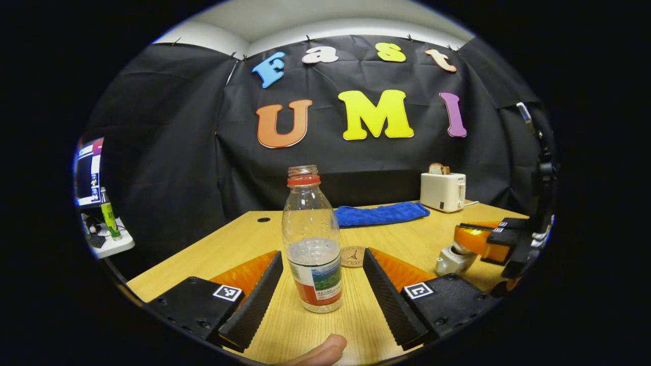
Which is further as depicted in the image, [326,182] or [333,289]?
[326,182]

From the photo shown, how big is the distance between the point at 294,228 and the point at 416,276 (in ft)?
0.34

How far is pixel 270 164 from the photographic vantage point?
0.67 metres

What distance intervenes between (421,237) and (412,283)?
31.0cm

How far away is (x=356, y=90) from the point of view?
61.6 cm

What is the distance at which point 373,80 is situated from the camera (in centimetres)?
60.4

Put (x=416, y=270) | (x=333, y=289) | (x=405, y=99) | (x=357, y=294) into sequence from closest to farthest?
(x=416, y=270), (x=333, y=289), (x=357, y=294), (x=405, y=99)

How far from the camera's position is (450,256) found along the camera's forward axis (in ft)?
0.50

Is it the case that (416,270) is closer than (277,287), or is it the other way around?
(416,270)

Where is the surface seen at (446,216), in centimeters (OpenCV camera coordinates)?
(41.4, 12.1, 42.6)

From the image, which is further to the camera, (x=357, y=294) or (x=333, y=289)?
(x=357, y=294)

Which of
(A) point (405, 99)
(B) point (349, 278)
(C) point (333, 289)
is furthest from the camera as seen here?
(A) point (405, 99)

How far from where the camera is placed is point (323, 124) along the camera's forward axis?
2.114ft

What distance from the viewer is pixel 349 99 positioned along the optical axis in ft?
2.04

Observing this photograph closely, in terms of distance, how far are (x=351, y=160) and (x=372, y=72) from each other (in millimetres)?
546

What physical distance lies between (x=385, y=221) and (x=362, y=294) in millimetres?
299

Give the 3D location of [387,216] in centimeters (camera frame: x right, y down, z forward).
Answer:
(19.1, 10.9, 45.8)

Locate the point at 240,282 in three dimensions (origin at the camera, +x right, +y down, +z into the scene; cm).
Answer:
(-6.1, 8.0, 8.4)

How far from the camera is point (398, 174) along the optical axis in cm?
63.3

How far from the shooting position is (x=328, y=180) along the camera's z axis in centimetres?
65.2

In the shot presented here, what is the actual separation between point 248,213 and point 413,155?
77.3 centimetres

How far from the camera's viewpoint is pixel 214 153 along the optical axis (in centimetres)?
64.7

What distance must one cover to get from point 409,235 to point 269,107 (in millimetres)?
806
